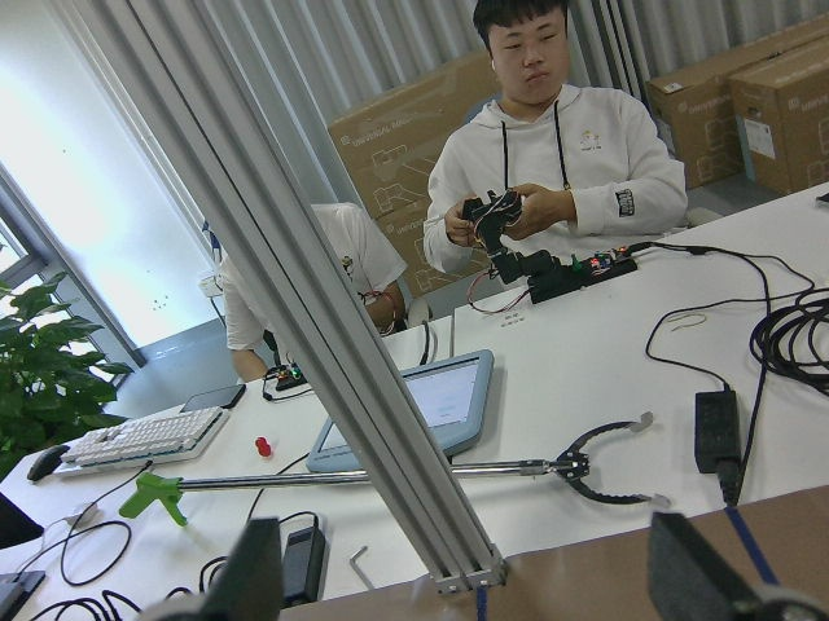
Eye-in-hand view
**Question:** fingertips—the aluminium post at x=324, y=324 distance, in cm? Number only.
**Answer:** 29.0

